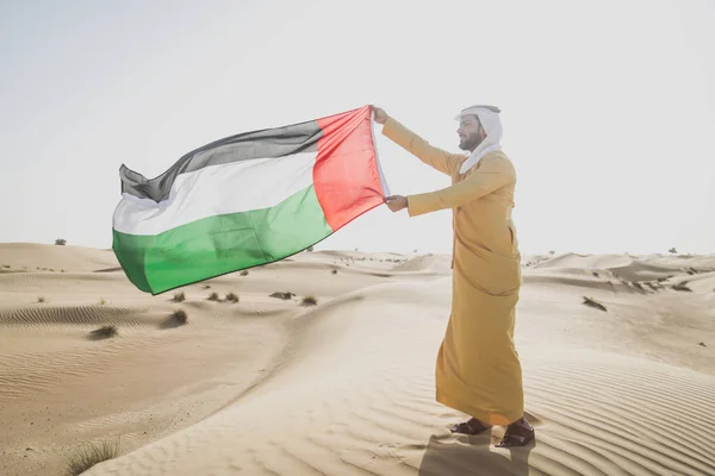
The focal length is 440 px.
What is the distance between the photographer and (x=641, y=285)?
22578 millimetres

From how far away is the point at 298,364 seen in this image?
9.26 m

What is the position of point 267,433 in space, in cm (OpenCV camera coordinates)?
(-85, 185, 414)

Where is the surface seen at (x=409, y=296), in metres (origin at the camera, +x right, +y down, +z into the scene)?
(1.93, 2.20, 16.39)

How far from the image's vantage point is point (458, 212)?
3.54 m

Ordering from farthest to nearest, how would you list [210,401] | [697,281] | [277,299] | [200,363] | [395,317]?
[697,281], [277,299], [395,317], [200,363], [210,401]

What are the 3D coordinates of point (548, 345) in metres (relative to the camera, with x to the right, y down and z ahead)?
(3.89, 2.19, 8.94)

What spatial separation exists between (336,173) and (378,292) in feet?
41.4

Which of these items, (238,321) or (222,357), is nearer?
(222,357)

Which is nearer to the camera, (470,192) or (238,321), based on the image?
(470,192)

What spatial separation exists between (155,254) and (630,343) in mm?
12179

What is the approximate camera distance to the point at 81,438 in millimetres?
6203

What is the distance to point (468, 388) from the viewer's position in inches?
131

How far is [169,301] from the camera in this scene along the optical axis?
1567cm

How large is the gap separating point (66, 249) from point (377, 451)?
51.0 metres

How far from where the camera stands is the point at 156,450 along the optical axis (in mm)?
4398

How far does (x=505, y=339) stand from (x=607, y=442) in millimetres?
1169

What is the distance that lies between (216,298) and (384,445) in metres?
14.7

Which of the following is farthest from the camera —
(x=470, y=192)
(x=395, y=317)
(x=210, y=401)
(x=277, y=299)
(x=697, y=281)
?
(x=697, y=281)

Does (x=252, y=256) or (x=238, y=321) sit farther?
(x=238, y=321)

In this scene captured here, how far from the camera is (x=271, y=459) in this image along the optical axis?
3.47 m

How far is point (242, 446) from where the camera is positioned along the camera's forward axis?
388 centimetres

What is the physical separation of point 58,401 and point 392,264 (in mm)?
47619
